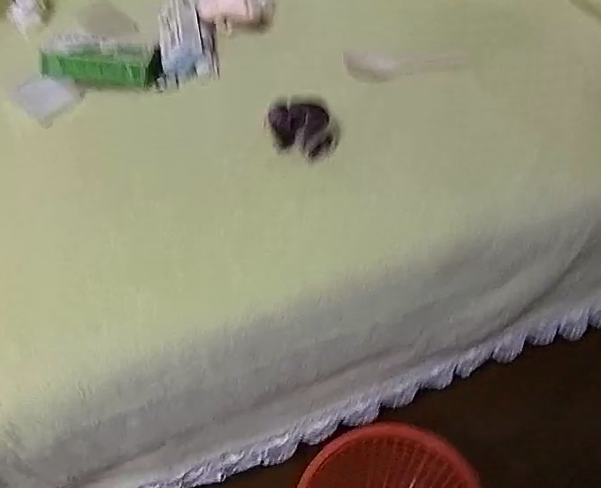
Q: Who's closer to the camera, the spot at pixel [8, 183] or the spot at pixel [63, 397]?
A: The spot at pixel [63, 397].
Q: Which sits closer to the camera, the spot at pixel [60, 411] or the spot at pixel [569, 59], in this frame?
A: The spot at pixel [60, 411].
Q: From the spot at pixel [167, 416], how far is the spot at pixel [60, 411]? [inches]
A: 3.7 inches.
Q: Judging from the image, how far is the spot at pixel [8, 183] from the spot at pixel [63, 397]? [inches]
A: 9.0 inches.
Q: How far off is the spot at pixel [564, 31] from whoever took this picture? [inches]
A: 27.7 inches.
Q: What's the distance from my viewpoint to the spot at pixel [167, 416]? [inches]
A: 21.2 inches.
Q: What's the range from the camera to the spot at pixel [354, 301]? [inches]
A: 21.9 inches.
